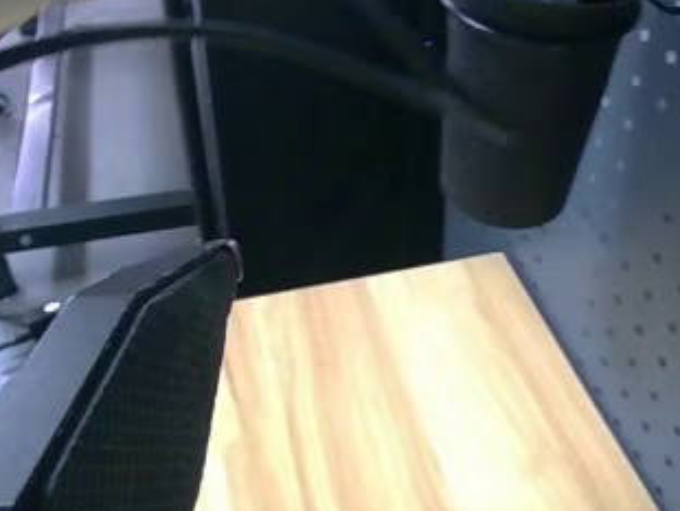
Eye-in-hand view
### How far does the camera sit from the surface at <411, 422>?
The depth is 51.3 cm.

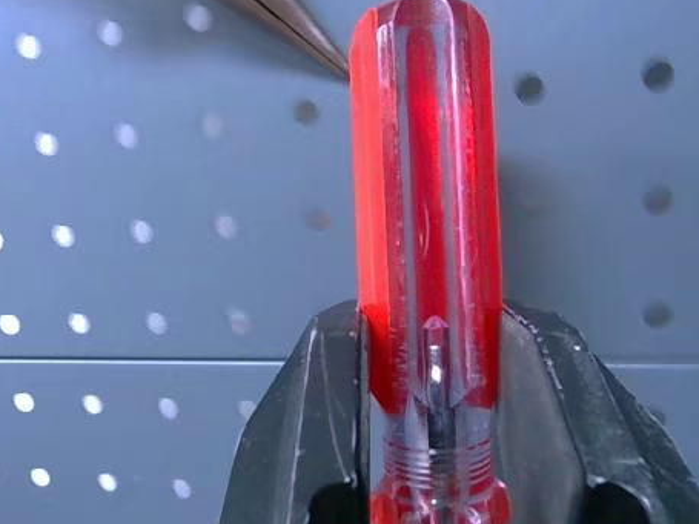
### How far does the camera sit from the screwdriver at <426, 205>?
The depth is 9.1 cm.

